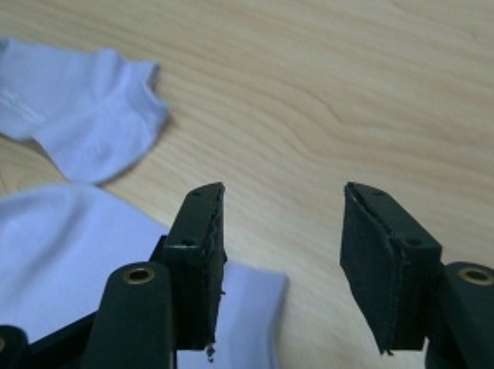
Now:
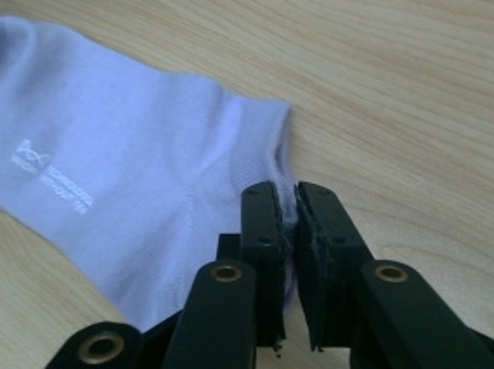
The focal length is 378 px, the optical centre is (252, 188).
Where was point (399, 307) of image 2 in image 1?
on the gripper
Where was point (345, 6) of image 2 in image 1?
[336, 172]
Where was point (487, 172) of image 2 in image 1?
hidden
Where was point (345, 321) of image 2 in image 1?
on the gripper
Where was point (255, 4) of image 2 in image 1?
[254, 171]
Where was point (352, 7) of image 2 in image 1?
[342, 174]
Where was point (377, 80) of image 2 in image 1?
hidden
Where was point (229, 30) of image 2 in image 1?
[232, 196]
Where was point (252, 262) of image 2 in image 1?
on the gripper
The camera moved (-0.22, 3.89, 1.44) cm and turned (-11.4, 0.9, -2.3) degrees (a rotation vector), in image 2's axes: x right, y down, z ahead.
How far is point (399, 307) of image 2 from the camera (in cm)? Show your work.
Same point in image 1: it moves with the camera, so can't triangulate
Depth by eye: about 6.0 cm
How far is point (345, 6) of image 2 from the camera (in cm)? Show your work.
Same point in image 1: (336, 172)
Lens distortion: small
Corrected for the turn = (336, 172) rotated by (11.4, -0.9, 2.3) degrees = (334, 99)
Disparity in y = 99 - 6 = 93 px
Pixels from centre = 99 - 188 = -89 px
Depth = (focal length * move down - pixels from centre * move ahead) / disparity = (378 * 3.89 - (-89) * 1.44) / 93 = (1470.42 - (-128.16)) / 93 = 1598.58 / 93 = 17.2 cm
